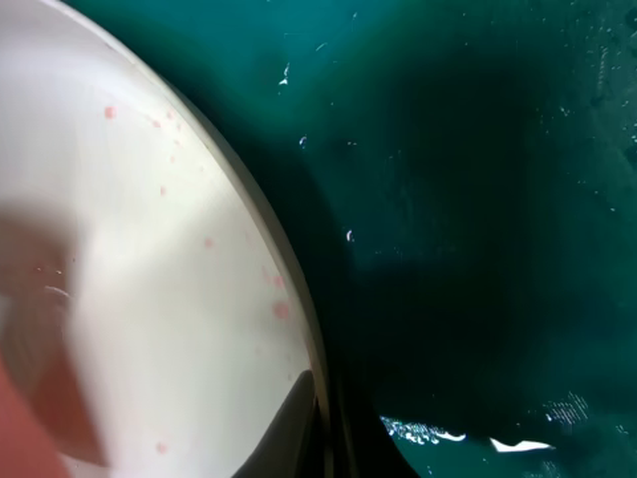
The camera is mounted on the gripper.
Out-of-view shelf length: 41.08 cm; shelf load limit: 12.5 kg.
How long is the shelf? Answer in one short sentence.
The shelf is 41.08 cm long.
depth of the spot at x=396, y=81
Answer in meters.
0.081 m.
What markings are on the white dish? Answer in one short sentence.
It has small pinkish-red spots scattered over it.
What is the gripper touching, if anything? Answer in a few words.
Apparently the white dish's rim
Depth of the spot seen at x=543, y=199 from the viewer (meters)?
0.077 m.
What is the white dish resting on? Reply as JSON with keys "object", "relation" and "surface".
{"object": "white dish", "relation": "on", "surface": "dark green surface"}
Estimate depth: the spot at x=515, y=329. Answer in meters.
0.084 m.
